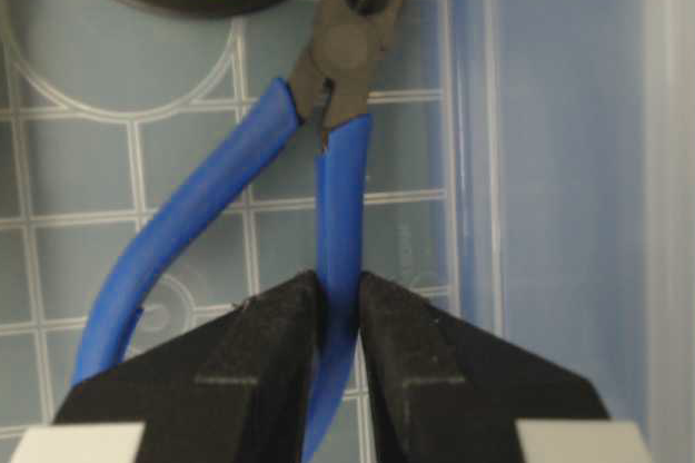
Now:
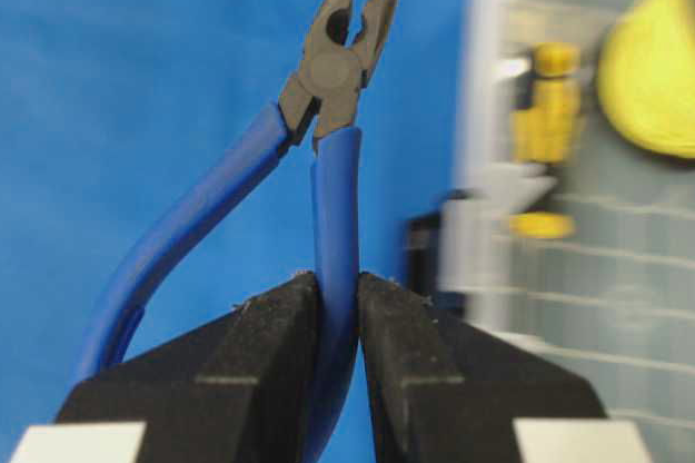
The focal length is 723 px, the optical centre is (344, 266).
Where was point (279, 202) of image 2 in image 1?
out of view
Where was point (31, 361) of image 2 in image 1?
out of view
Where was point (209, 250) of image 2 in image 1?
out of view
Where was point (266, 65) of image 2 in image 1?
out of view
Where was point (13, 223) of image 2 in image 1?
out of view
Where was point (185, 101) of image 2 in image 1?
out of view
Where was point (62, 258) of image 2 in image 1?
out of view
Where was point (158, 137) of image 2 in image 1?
out of view
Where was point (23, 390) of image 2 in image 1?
out of view
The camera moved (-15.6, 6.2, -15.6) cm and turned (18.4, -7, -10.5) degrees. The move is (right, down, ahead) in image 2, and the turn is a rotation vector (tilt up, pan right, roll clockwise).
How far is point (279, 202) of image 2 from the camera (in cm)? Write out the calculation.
In image 1: out of view, so can't triangulate
Estimated depth ≈ 33.2 cm
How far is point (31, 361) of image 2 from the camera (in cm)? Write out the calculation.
In image 1: out of view, so can't triangulate
Estimated depth ≈ 31.4 cm
